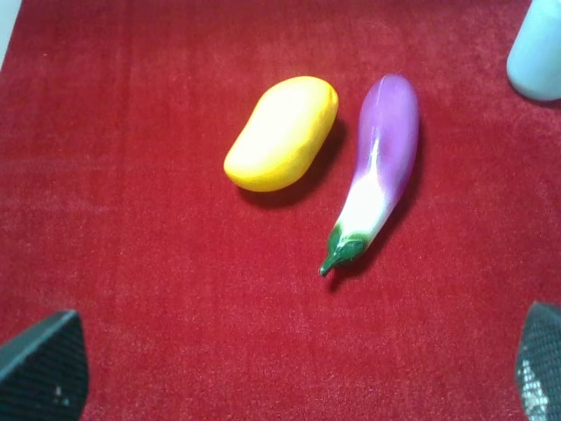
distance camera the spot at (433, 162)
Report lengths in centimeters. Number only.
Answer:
46
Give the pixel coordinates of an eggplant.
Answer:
(379, 162)
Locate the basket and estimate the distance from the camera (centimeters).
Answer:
Basket not found
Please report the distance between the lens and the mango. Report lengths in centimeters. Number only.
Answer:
41
